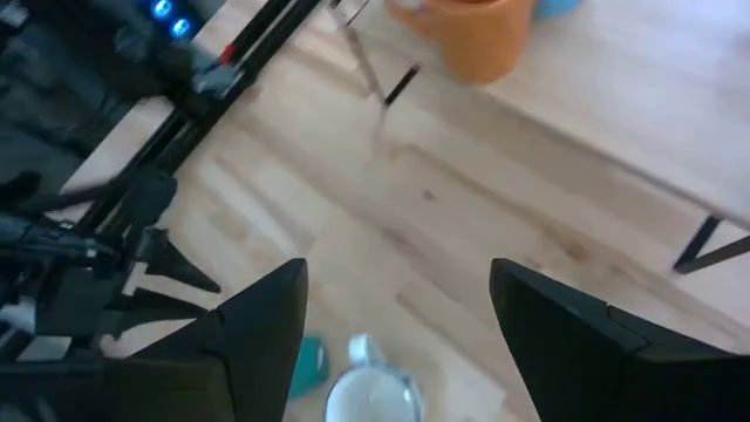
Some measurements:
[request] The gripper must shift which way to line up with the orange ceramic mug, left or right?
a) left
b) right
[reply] b) right
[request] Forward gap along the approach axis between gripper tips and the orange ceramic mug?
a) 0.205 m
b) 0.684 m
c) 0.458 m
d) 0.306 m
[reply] a) 0.205 m
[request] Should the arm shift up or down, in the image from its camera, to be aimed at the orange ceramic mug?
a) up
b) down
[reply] a) up
